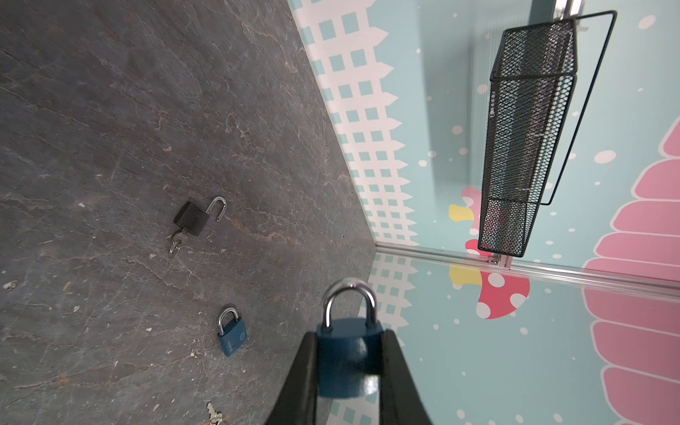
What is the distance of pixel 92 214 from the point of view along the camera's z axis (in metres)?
0.233

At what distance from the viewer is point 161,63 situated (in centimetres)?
27.0

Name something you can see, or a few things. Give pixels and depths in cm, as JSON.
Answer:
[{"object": "blue padlock", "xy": [347, 369], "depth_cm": 8.2}]

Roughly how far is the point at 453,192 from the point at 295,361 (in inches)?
27.70

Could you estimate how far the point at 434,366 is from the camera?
28.35 inches

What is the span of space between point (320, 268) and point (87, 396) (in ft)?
1.330

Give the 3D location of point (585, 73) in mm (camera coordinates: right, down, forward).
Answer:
(386, -205, 376)

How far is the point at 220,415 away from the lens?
37.3cm

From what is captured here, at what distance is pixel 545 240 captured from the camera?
2.286 ft

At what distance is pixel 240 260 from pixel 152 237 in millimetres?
127

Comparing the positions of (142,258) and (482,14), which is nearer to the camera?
(142,258)

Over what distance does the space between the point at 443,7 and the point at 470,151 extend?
0.953 feet

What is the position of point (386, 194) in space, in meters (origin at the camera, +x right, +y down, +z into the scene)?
(0.148, -0.056, 0.782)

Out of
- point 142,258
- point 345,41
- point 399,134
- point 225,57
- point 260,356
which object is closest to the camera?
point 142,258

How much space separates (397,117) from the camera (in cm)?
57.5

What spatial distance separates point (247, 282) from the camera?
40.1 centimetres

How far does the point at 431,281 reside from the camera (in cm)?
87.1

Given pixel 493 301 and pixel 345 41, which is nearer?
pixel 345 41
